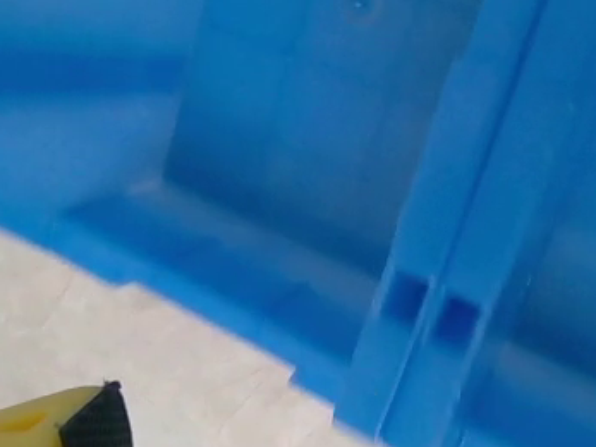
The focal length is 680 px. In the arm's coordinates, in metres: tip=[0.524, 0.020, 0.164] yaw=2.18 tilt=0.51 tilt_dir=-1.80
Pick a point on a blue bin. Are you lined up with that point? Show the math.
Blue bin: pixel (486, 76)
Spot straight below the gripper: (446, 329)
Gap right in the picture: about 0.008 m
Gap up in the picture: about 0.048 m
Picture right, in the arm's axes = (cos(yaw), sin(yaw)) = (cos(2.18), sin(2.18)) = (-0.572, 0.820)
Picture up, in the arm's axes = (-sin(yaw), cos(yaw)) = (-0.820, -0.572)
Move = gap right * picture right + gap up * picture up = 0.008 * (-0.572, 0.820) + 0.048 * (-0.820, -0.572) = (-0.044, -0.021) m
Target = tip + move = (0.524, 0.020) + (-0.044, -0.021) = (0.480, -0.001) m
Length of the move = sqrt((-0.044)^2 + (-0.021)^2) = 0.049 m
Lined up (within 0.02 m)? 0.049 >= 0.02, so no
